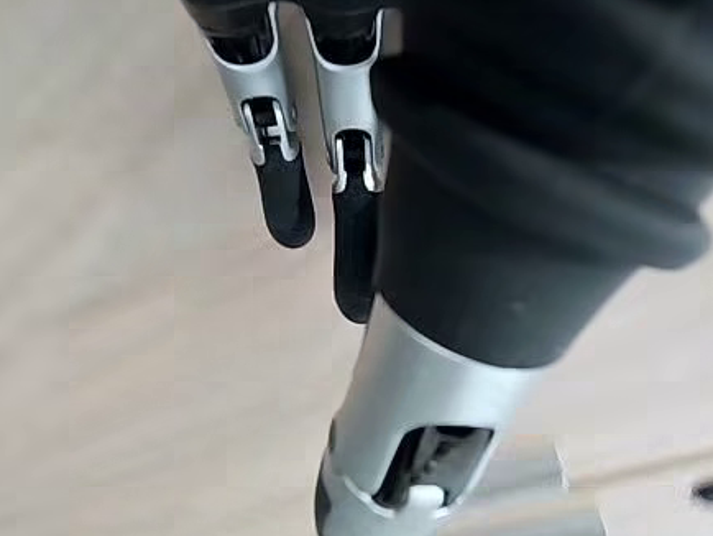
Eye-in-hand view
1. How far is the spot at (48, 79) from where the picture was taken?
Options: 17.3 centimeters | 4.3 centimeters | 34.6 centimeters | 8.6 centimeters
17.3 centimeters
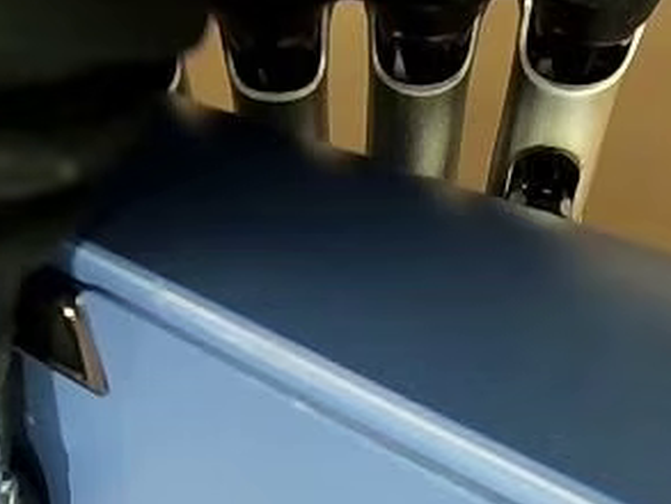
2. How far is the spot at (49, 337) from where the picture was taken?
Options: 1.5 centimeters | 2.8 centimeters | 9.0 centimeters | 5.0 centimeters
9.0 centimeters
